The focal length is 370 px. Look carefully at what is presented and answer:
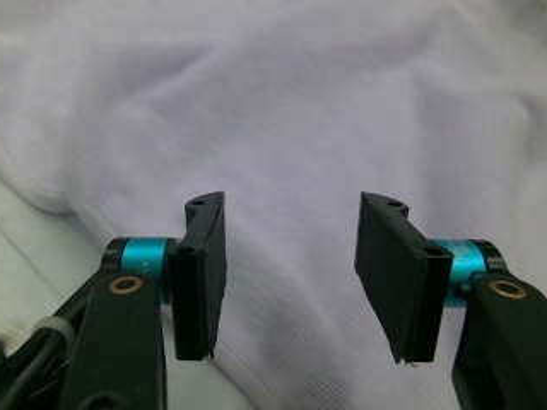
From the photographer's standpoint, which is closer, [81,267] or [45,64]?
[81,267]

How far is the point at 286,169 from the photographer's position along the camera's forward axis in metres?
0.172

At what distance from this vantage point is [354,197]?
16.6 cm

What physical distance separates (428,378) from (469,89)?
0.171 meters

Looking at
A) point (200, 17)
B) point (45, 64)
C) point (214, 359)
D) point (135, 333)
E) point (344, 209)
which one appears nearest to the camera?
point (135, 333)

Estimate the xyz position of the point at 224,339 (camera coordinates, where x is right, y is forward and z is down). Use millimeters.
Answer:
(-16, 124, 45)

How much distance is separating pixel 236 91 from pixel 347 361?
14.6cm

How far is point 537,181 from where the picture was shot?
181 millimetres

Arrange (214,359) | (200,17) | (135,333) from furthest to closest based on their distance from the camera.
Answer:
(200,17)
(214,359)
(135,333)

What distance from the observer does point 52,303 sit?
0.125m

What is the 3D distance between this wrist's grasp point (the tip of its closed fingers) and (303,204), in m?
0.048

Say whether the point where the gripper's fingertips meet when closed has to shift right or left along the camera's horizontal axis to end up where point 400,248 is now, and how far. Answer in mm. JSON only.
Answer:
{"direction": "right", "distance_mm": 23}

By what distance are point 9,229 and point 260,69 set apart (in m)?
0.152

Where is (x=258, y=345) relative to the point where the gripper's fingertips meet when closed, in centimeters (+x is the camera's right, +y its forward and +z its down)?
(-0.9, 1.0, 4.0)

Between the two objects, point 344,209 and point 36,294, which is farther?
point 344,209

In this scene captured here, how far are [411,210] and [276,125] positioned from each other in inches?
3.02

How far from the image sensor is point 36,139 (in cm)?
17.0

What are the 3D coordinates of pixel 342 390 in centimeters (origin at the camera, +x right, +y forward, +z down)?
(2.2, 11.8, 5.9)

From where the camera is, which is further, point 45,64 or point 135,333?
point 45,64

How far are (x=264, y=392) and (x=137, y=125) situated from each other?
13.4cm

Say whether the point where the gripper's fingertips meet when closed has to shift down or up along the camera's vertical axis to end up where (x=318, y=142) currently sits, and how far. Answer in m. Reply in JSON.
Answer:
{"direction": "up", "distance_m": 0.038}

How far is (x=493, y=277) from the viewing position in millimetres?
73

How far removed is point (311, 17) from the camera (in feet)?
0.843

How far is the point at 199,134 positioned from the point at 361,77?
0.104 meters

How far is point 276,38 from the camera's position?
0.238 meters

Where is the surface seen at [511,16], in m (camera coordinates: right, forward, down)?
(0.176, 0.280, -0.140)

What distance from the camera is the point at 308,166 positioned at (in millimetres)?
174
